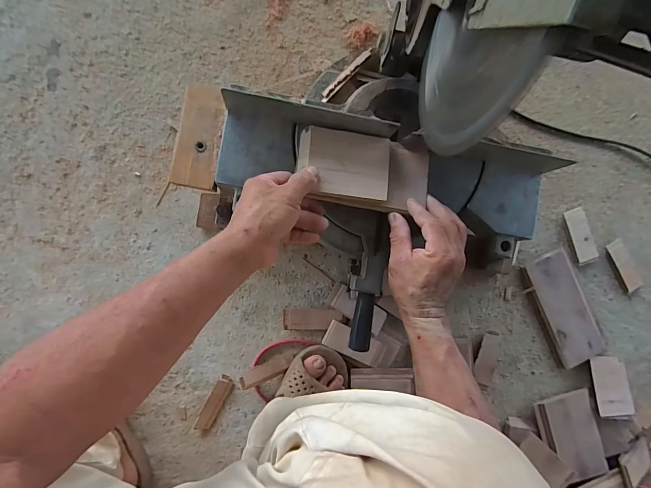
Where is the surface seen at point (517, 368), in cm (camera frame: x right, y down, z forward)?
(33.7, 21.8, 61.3)

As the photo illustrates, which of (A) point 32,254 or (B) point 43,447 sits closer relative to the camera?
(B) point 43,447

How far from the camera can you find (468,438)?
0.671 ft

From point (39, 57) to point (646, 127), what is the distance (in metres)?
1.06

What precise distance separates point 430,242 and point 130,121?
0.49 metres

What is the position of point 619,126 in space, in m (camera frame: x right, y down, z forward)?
(0.542, -0.217, 0.644)

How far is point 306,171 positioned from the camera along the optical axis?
39.7cm

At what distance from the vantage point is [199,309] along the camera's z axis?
1.028 ft

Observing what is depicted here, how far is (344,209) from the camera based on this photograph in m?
0.47

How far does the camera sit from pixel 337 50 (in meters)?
0.57

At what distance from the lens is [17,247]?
0.52m

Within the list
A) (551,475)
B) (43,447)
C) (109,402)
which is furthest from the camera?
(551,475)

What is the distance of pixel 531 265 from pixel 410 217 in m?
0.30

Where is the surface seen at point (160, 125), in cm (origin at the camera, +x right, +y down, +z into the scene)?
(-25.9, -18.6, 53.9)

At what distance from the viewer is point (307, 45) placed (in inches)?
22.40

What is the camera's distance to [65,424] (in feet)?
0.77

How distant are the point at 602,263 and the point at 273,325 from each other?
1.954ft

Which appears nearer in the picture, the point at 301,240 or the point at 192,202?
the point at 301,240

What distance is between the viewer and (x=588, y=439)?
59.6 centimetres

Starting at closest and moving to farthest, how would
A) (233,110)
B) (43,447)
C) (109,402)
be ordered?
1. (43,447)
2. (109,402)
3. (233,110)

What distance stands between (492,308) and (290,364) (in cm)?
36.1

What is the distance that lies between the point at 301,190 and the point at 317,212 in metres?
0.07

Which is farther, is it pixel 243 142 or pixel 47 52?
pixel 47 52
